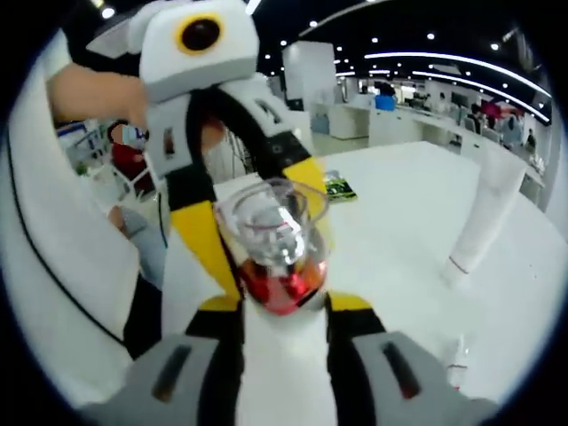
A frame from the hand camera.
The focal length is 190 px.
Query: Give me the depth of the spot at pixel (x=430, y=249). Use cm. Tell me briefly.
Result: I'd estimate 22.1 cm.
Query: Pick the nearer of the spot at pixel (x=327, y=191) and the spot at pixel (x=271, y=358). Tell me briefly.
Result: The spot at pixel (x=271, y=358) is the nearer one.
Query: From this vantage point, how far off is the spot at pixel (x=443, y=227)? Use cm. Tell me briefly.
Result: The camera is 25.0 cm from the spot at pixel (x=443, y=227).
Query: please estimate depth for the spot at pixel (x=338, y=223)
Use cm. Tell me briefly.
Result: About 30.6 cm.
